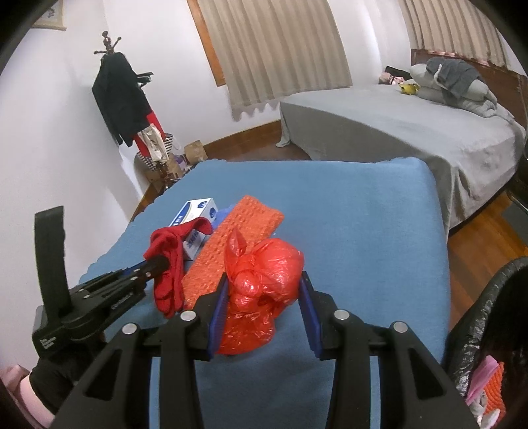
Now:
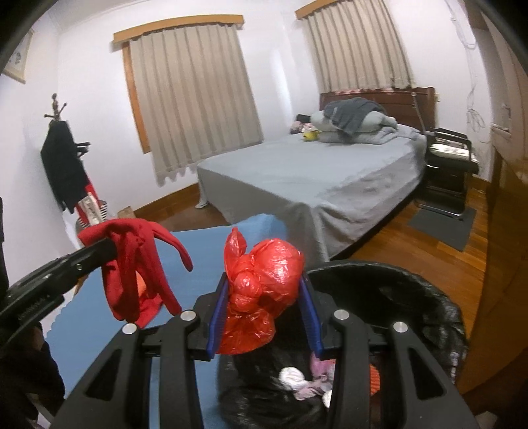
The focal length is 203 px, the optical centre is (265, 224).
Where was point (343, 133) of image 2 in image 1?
[448, 93]
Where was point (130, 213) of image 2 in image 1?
[199, 148]
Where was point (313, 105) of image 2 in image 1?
[401, 60]
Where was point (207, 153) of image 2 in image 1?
[290, 90]
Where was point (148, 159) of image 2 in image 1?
[221, 92]
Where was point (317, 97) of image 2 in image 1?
[408, 52]
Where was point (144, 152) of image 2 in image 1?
[218, 85]
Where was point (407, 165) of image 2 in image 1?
[509, 150]
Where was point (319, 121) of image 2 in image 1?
[421, 75]
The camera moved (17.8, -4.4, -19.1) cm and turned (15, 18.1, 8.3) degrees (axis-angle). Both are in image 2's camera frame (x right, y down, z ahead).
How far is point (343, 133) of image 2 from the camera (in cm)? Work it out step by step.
Match in image 1: (448, 93)
Lens distortion: too large to triangulate
Depth by eye ≈ 150.3 cm
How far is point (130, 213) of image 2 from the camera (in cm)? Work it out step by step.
Match in image 1: (199, 148)
Lens distortion: too large to triangulate
Depth by eye ≈ 209.6 cm
